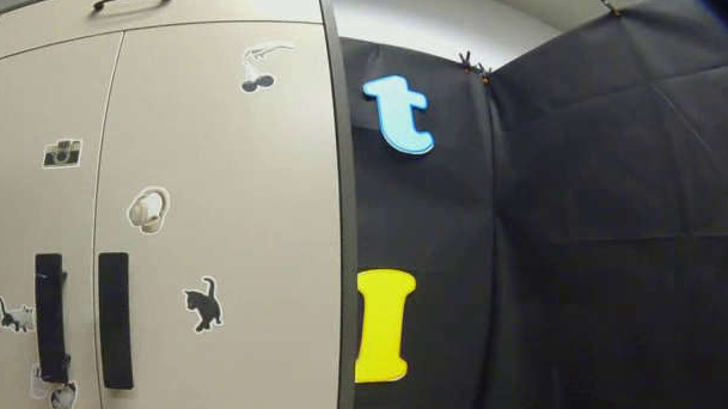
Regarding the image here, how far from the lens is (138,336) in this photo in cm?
29.1

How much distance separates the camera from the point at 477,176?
3.461ft

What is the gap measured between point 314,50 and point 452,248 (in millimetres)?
710

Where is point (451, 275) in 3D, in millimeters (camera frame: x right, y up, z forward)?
(232, -196, 965)

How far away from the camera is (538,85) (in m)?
0.952

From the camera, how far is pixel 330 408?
329 millimetres

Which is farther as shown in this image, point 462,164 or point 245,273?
point 462,164

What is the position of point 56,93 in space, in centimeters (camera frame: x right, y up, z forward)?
(-33.1, 17.3, 32.3)

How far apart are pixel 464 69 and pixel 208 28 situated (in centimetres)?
94.7

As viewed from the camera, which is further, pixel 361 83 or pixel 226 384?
pixel 361 83

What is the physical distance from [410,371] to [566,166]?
700 millimetres

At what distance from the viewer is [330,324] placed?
348 mm

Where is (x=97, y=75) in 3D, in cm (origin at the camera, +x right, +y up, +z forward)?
(-28.2, 19.0, 34.2)

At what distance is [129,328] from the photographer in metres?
0.270

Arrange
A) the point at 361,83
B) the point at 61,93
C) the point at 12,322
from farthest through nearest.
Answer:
the point at 361,83 > the point at 61,93 > the point at 12,322

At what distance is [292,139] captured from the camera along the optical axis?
380 mm

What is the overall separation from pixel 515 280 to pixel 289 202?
775mm

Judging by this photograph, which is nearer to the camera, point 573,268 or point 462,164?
point 573,268

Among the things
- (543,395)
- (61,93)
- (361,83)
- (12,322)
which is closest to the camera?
(12,322)

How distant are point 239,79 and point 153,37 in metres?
0.133

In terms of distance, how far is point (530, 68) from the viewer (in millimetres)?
981

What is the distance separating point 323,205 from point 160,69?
9.86 inches

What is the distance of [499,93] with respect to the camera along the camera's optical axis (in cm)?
108.8
